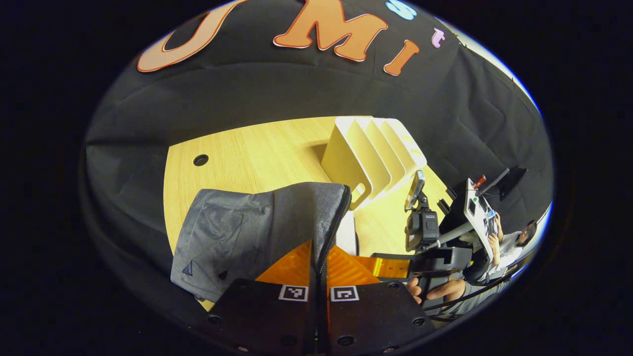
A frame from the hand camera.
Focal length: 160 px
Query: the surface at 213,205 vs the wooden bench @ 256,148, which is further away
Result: My answer is the wooden bench @ 256,148.
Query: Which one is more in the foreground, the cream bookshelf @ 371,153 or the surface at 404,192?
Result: The cream bookshelf @ 371,153 is closest.
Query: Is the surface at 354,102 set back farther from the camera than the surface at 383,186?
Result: yes
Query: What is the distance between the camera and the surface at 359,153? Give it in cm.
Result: Roughly 45.2 cm from the viewpoint.
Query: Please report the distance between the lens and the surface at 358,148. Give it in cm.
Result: That's 44.9 cm.
